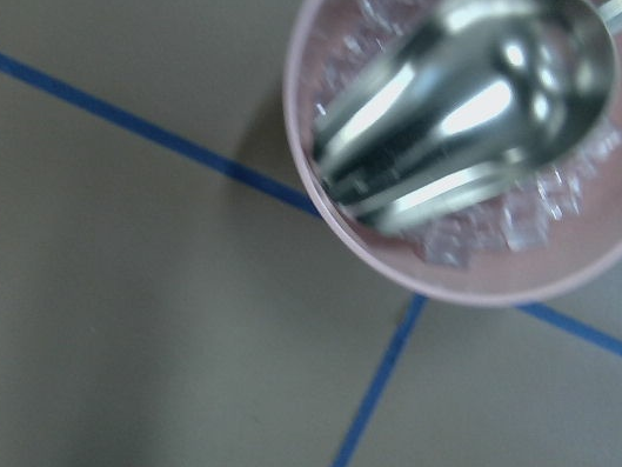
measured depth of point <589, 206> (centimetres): 32.2
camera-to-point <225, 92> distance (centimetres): 34.0
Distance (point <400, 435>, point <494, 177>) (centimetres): 18.8
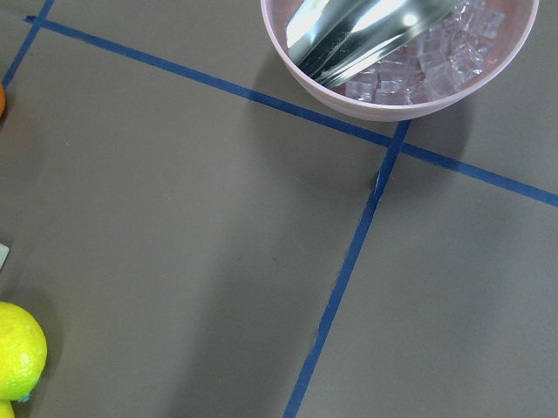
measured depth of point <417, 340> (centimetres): 34.4
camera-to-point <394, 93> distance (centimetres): 33.3
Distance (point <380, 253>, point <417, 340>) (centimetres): 7.9
